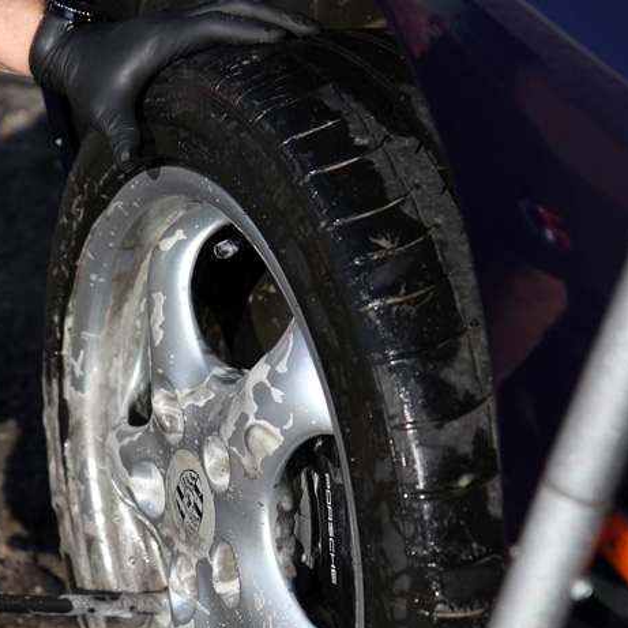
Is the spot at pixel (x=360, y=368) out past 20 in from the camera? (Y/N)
Y
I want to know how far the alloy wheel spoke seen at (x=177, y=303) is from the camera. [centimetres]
around 111.0 cm
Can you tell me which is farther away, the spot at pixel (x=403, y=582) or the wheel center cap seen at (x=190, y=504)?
the wheel center cap seen at (x=190, y=504)
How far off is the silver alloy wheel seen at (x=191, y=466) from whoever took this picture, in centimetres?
around 107.1 cm
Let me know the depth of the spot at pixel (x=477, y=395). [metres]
around 0.862 m
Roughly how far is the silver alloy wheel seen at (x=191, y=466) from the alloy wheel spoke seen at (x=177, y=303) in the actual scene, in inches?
around 4.7 in
